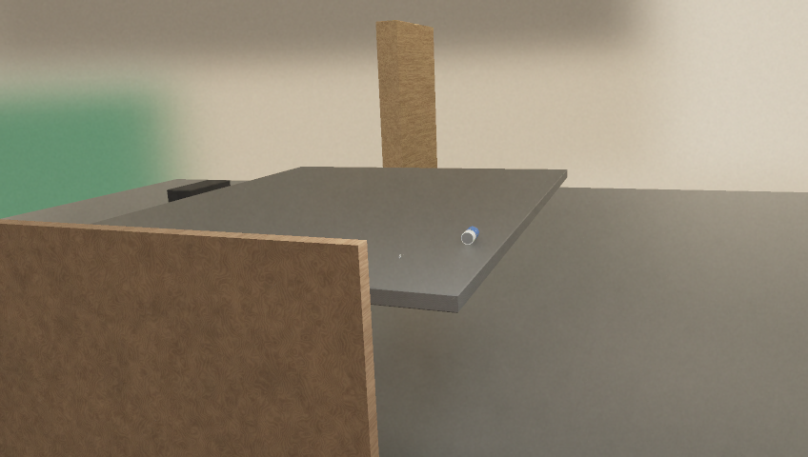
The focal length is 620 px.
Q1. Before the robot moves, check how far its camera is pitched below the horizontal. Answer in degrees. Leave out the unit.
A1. 13

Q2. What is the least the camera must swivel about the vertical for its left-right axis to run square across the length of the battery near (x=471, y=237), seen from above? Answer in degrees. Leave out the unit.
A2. 19

